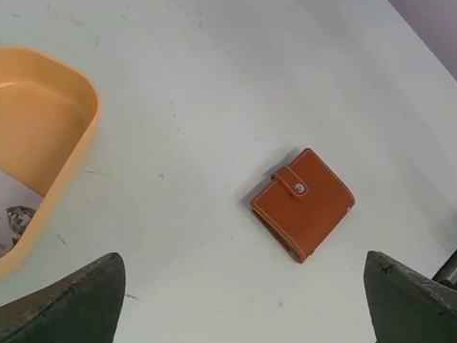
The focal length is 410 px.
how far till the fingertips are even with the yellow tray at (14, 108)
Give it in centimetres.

In the pointing direction, the distance still to close between the jaws and the yellow tray at (14, 108) is 21.3cm.

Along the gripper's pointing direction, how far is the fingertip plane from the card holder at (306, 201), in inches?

The approach-axis offset between the TCP and the card holder at (306, 201) is 7.5in.

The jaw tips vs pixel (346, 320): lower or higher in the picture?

In the picture, the jaw tips appear higher than pixel (346, 320).

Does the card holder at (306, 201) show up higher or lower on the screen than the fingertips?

In the image, the card holder at (306, 201) appears higher than the fingertips.

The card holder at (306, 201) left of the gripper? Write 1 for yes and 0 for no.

0

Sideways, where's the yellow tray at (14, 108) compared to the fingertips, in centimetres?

For the fingers to line up with the yellow tray at (14, 108), the hand should shift 20.0cm left.

